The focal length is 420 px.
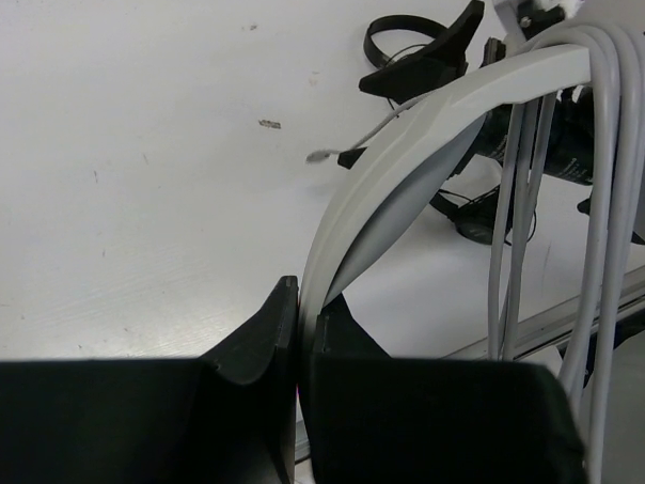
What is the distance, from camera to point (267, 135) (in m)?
0.594

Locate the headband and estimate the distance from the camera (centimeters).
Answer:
(414, 142), 10.1 centimeters

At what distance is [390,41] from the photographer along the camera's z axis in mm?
672

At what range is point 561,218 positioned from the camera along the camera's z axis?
2.104ft

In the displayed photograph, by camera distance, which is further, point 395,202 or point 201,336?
point 201,336

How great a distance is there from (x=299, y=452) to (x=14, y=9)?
28.77 inches

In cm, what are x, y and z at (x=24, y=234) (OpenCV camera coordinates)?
(-35.7, -0.9, 50.2)

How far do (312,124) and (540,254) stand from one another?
0.390 meters

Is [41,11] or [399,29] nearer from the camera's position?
[41,11]

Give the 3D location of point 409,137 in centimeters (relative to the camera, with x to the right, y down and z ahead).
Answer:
(2.1, -2.6, 10.2)

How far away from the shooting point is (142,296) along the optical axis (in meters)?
0.507

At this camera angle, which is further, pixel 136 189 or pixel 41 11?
pixel 41 11

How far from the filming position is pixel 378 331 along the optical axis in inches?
21.45

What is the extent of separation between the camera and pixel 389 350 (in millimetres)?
541

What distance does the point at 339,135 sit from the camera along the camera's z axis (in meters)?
0.613

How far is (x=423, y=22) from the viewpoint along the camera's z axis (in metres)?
0.674

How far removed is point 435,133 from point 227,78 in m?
0.572

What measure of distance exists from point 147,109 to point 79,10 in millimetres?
184
